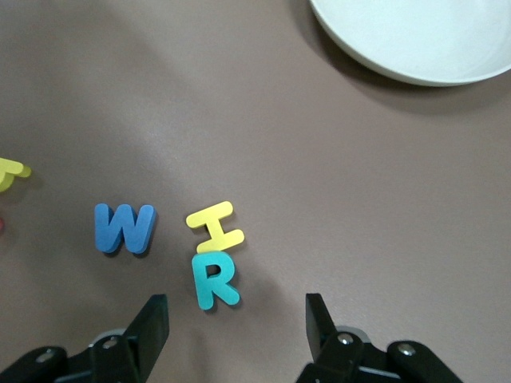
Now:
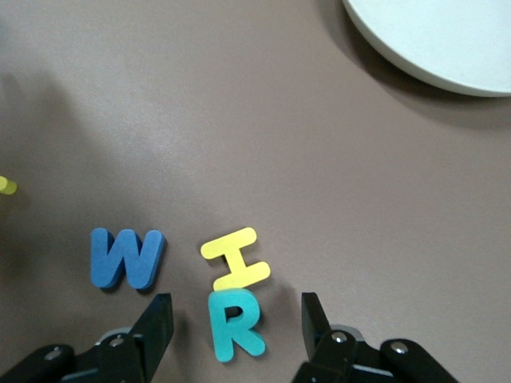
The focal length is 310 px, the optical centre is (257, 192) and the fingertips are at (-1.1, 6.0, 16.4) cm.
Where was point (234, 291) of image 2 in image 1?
[213, 254]
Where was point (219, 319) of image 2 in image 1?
[201, 275]
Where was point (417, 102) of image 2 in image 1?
[378, 93]
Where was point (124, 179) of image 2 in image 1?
[122, 163]
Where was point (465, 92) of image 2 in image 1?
[417, 83]
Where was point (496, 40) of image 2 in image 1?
[448, 35]
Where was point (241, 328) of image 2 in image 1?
[219, 282]
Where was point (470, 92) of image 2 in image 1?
[421, 84]
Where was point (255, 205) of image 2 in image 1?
[232, 183]
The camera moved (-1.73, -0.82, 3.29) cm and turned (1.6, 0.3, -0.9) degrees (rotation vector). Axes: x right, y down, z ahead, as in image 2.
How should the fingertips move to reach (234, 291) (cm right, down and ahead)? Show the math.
In image 1: (213, 254)
Lens distortion: small
Without the rotation = (213, 254) rotated by (-1.6, -0.3, 0.9) degrees = (210, 262)
Parallax in y = 262 − 291 = -29 px
Pixels from centre = 262 − 192 = 70 px
Depth = (focal length × move down − pixels from centre × move ahead) / parallax = (310 × (-0.82) − 70 × 3.29) / (-29) = (-254.2 − 230.3) / (-29) = -484.5 / (-29) = 16.7 cm
Right of the camera = (x − centre x) × depth / focal length = (234 − 257) × 16.7 / 310 = -1.2 cm
Down from the camera = (y − centre y) × depth / focal length = (291 − 192) × 16.7 / 310 = 5.3 cm
From the fingertips = (right, down, depth) − fingertips = (-1.2, 5.3, 16.7) − (-1.1, 6.0, 16.4) = (-0.1, -0.7, 0.3) cm
Between the fingers? yes
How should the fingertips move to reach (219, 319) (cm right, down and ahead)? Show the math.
In image 1: (201, 275)
Lens distortion: small
Without the rotation = (201, 275) rotated by (-1.6, -0.3, 0.9) degrees = (197, 284)
Parallax in y = 284 − 319 = -35 px
Pixels from centre = 284 − 192 = 92 px
Depth = (focal length × move down − pixels from centre × move ahead) / parallax = (310 × (-0.82) − 92 × 3.29) / (-35) = (-254.2 − 302.68) / (-35) = -556.88 / (-35) = 15.9 cm
Right of the camera = (x − centre x) × depth / focal length = (219 − 257) × 15.9 / 310 = -1.9 cm
Down from the camera = (y − centre y) × depth / focal length = (319 − 192) × 15.9 / 310 = 6.5 cm
From the fingertips = (right, down, depth) − fingertips = (-1.9, 6.5, 15.9) − (-1.1, 6.0, 16.4) = (-0.8, 0.5, -0.5) cm
Between the fingers? yes
